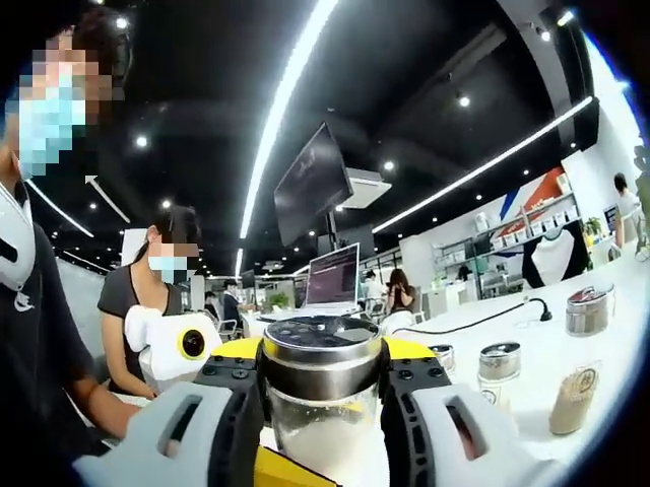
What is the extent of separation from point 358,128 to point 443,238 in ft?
12.689

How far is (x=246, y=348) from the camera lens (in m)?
0.089

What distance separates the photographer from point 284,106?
162.0cm

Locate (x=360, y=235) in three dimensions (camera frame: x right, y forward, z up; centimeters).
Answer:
(37.0, 210.6, 7.0)

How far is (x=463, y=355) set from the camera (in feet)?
1.035

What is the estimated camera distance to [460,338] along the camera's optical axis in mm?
429

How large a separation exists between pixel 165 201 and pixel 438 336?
4733 millimetres

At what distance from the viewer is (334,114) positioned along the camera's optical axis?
7.759 ft

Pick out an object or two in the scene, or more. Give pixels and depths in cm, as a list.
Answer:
- glossy metal cap (322, 356): 7.6 cm

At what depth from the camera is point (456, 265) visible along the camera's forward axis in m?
4.625

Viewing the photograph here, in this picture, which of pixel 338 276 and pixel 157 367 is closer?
pixel 157 367

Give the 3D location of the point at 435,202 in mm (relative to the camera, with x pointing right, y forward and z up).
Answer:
(2733, 4651, 986)

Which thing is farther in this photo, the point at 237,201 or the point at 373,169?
the point at 237,201

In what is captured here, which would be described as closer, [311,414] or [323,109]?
[311,414]

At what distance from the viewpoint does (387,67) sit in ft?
5.471

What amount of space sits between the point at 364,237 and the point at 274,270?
475.3 cm

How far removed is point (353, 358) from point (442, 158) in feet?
13.280

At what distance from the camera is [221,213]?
426.3 cm
